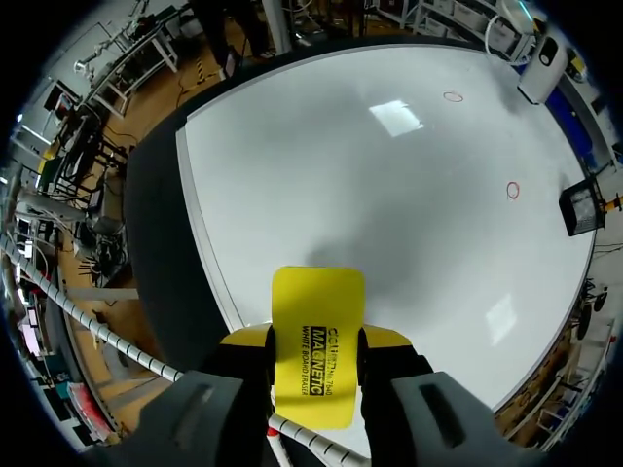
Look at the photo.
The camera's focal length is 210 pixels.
Give me the range from the camera to the eraser at x=317, y=340. Use m. Reply in plain English. The estimated depth of the eraser at x=317, y=340 from the camera is 0.090m.
is the point at x=326, y=72 nearer to camera compared to the point at x=205, y=341
(yes/no) No
I'd like to know the distance between the point at x=205, y=341 and the eraser at x=317, y=340. Use m. Reply in plain English. The direct distance between the point at x=205, y=341 and the eraser at x=317, y=340 works out to 0.150m.
Estimate the camera's range to the point at x=245, y=189. Use m. Reply in plain English. The point at x=245, y=189 lies at roughly 0.192m from the camera.
Identify whichever of the point at x=357, y=145 and the point at x=406, y=284 lies farther from the camera. Reply in plain English. Between the point at x=406, y=284 and the point at x=357, y=145, the one that lies farther from the camera is the point at x=357, y=145.
From where this photo was taken, how far away is the point at x=267, y=120? Use m. Reply in plain English. The range from the camera to the point at x=267, y=120 is 0.206m.
What's the camera depth reading for the point at x=459, y=214? Use m. Reply in plain English. The camera sees the point at x=459, y=214 at a depth of 0.169m.
What is the true 3D distance from the point at x=326, y=72 to the point at x=459, y=214? Use m. Reply in plain English. The point at x=326, y=72 and the point at x=459, y=214 are 0.248m apart.
